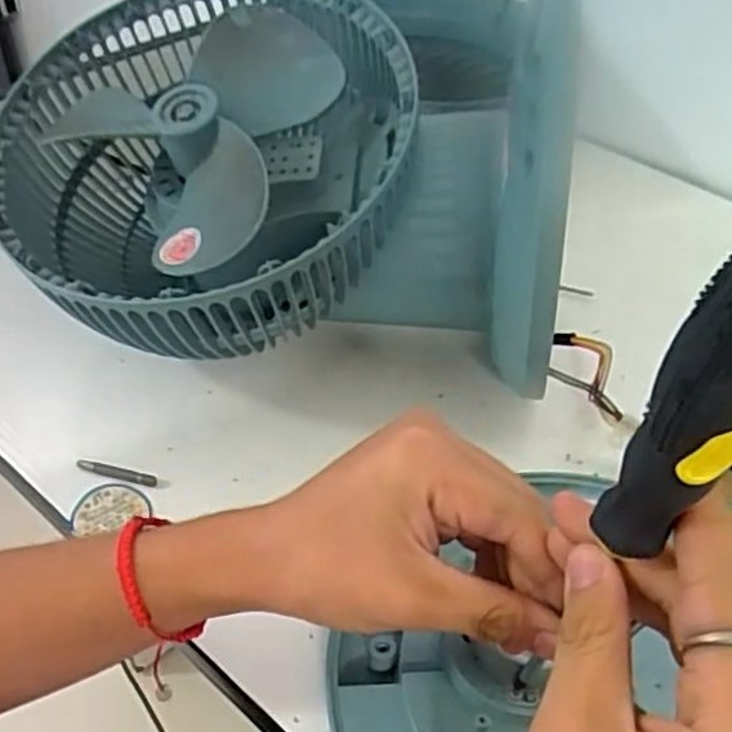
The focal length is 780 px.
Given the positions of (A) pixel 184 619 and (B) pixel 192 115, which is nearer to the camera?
(A) pixel 184 619

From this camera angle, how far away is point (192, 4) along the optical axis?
0.552 metres

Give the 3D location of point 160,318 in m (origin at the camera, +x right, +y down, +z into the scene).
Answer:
(-0.109, -0.021, 0.422)

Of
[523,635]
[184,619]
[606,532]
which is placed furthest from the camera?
[184,619]

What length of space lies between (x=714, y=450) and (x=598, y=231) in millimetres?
440

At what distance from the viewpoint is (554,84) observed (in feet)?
1.168

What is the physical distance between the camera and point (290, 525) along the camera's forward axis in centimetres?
28.7

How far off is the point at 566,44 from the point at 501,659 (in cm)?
26.2

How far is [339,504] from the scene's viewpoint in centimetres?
28.1

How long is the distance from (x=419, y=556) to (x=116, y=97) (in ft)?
1.311

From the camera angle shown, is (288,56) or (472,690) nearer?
(472,690)

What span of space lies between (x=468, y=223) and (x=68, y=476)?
27.1cm

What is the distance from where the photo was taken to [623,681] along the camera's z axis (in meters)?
0.209

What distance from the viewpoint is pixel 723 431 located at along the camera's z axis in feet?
0.569

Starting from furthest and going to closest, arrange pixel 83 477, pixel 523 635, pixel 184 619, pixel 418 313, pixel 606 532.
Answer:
pixel 418 313 > pixel 83 477 > pixel 184 619 > pixel 523 635 > pixel 606 532

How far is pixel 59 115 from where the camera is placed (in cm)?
53.6

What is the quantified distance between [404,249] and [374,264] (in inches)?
0.79

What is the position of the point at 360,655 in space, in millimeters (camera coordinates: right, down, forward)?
(-3, 140, 357)

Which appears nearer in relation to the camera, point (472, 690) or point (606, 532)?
point (606, 532)

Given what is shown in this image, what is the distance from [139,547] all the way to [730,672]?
0.710 feet

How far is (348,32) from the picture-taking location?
532 mm

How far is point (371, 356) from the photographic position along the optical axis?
0.560 m

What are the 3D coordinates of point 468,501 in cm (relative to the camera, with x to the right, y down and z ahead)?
(3.5, 4.9, 26.9)
